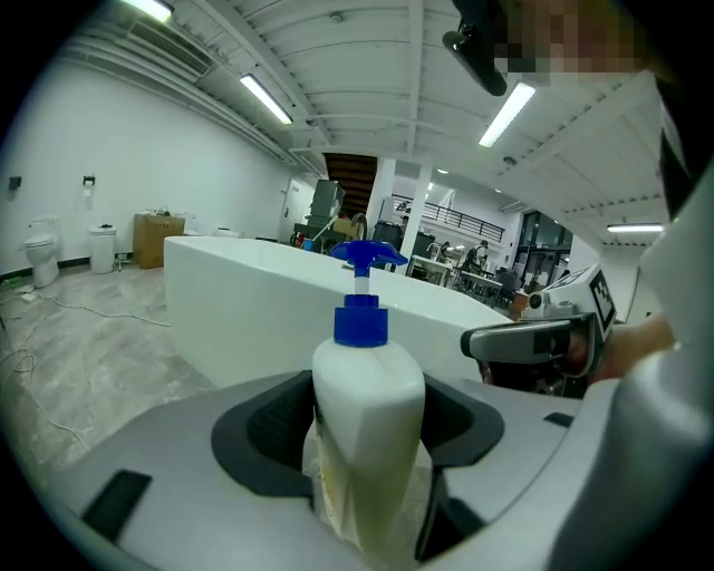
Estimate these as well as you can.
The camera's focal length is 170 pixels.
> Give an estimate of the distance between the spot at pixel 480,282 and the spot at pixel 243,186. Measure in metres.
5.169 metres
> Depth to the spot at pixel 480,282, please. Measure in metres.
2.643 metres
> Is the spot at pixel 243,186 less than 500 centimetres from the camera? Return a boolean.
True
